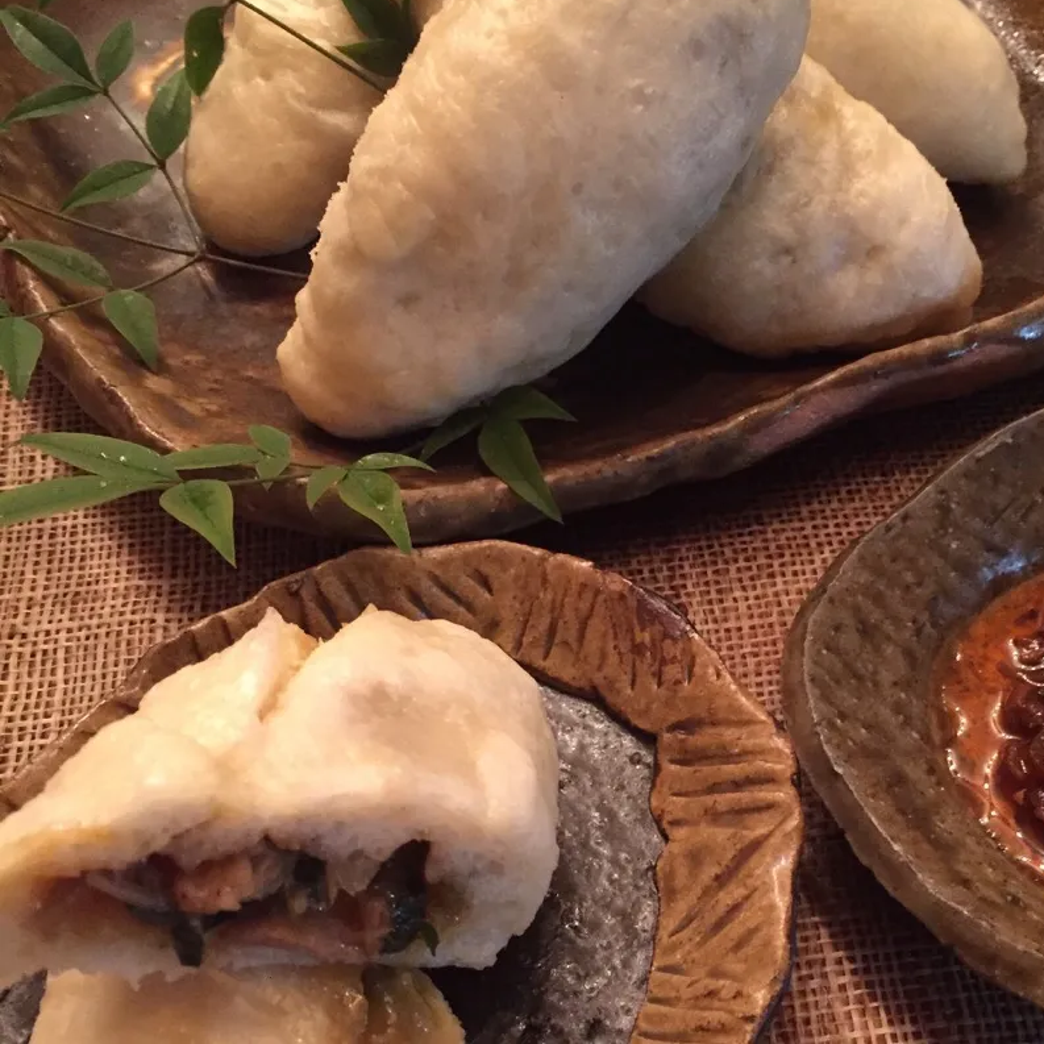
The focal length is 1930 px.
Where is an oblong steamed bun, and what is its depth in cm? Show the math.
Pixel: (826, 237)
Edges: (649, 308), (947, 187)
Size in pixels = sqrt((947 - 649)**2 + (308 - 187)**2) = 322 px
Real size ~ 6.3 cm
Distance = focal length * real size / size in pixels = 1930 * 6.3 / 322 = 37.8 cm
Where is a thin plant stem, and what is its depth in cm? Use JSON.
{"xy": [249, 4], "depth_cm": 39.4}
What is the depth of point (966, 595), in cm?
35.3
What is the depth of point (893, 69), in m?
0.408
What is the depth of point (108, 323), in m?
0.386
